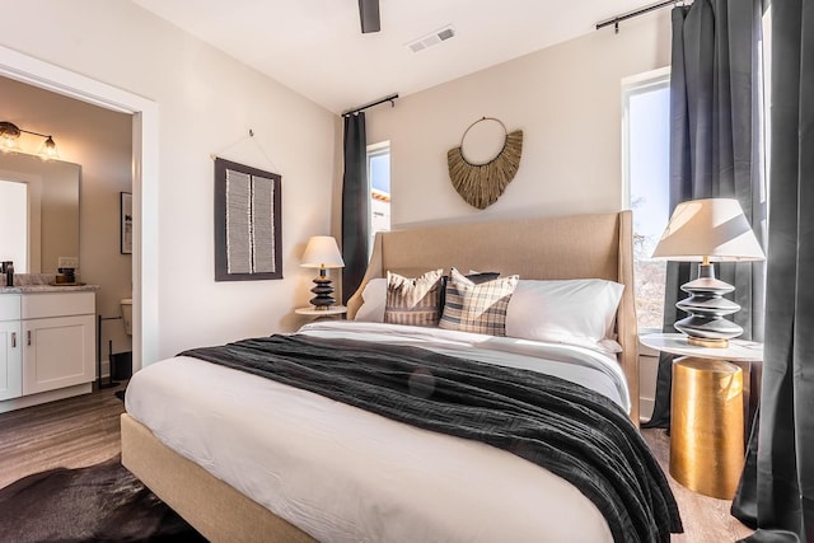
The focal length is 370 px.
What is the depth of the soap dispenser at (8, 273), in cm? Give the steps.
Endpoints: (7, 260), (7, 286)
Physical span ≈ 21.0 cm
Span in the image = 286 - 260 = 26 px
Depth = focal length * physical span / span in the image = 370 * 21.0 / 26 = 298.8 cm
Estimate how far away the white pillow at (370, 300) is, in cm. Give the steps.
Endpoints: (373, 278), (369, 322)
Physical span ≈ 32.1 cm
Span in the image = sqrt((373 - 369)^2 + (322 - 278)^2) = 44 px
Depth = focal length * physical span / span in the image = 370 * 32.1 / 44 = 269.9 cm
